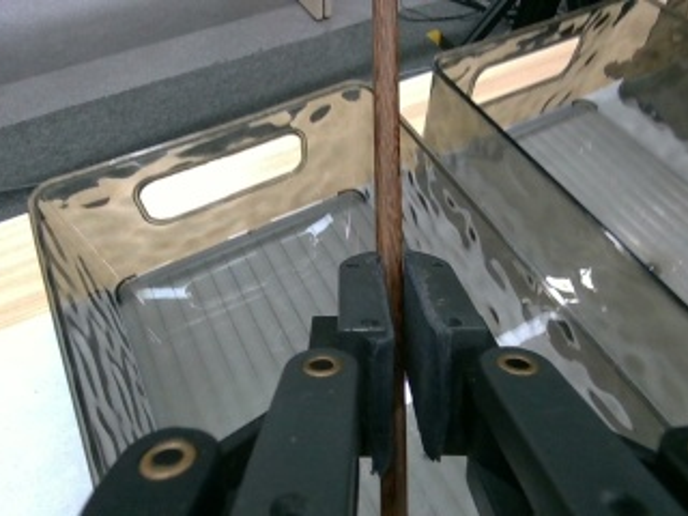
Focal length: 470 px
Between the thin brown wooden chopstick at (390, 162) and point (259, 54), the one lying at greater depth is point (259, 54).
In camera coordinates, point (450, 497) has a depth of eight inches.
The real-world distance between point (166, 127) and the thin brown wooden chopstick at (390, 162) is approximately sixty-one inches.
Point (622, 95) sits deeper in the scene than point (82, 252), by four inches.
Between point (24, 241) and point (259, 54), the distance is fifty-two inches.
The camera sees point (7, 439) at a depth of eight inches.
